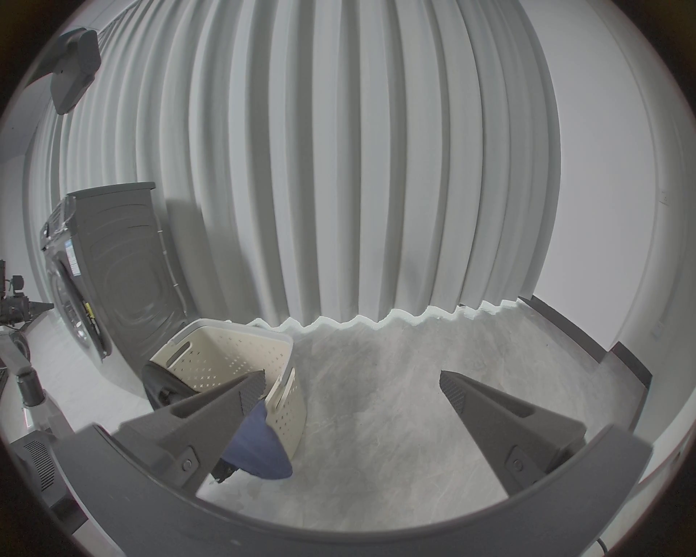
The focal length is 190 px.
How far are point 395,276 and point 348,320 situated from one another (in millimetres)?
352

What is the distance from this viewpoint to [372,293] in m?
0.97

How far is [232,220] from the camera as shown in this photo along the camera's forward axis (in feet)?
2.63

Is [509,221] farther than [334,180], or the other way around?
[509,221]

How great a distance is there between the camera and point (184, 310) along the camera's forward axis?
0.72 metres

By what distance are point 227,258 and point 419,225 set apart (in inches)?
37.38

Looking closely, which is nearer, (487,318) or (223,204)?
(223,204)

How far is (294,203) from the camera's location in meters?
0.74

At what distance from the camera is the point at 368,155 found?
0.72 metres

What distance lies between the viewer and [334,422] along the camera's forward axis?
1.784 feet

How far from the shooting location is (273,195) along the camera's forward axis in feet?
2.54

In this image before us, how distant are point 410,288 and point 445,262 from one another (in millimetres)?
243

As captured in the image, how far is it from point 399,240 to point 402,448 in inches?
33.61

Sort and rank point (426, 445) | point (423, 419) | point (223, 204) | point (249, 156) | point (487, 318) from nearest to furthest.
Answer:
point (426, 445)
point (423, 419)
point (249, 156)
point (223, 204)
point (487, 318)

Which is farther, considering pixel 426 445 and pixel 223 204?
pixel 223 204

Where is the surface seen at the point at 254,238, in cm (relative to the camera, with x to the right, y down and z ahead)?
(-41.5, -17.8, 77.6)

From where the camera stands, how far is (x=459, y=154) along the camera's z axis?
718mm

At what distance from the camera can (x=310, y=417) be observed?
556 mm

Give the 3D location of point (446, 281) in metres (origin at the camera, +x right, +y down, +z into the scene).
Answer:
(0.554, 0.021, 0.996)

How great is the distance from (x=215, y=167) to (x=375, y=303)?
102.1 centimetres

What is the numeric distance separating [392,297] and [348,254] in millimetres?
366

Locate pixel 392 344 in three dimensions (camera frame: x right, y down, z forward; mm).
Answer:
(219, 328, 891)

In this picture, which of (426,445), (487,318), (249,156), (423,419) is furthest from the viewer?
(487,318)
